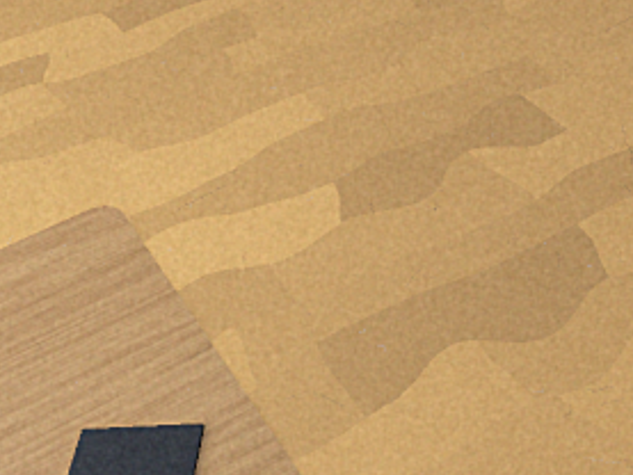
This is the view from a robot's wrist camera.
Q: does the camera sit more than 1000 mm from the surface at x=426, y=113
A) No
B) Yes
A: A)
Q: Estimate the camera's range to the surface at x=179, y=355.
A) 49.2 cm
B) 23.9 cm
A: A)
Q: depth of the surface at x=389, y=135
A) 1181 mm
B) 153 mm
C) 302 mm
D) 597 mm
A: D)
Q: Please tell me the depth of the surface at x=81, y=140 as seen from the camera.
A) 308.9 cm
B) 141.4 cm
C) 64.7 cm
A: C)
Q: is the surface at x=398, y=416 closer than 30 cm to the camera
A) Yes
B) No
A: B)
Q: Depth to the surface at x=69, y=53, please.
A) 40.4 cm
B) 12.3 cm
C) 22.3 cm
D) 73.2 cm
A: D)
